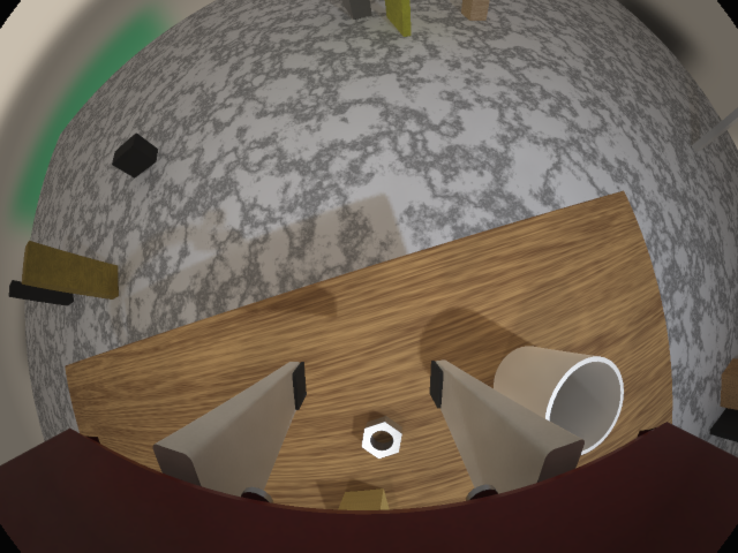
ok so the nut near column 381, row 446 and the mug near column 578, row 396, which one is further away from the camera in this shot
the nut
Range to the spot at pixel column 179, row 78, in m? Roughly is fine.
around 1.50 m
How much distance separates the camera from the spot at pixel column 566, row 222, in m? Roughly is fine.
around 0.23 m
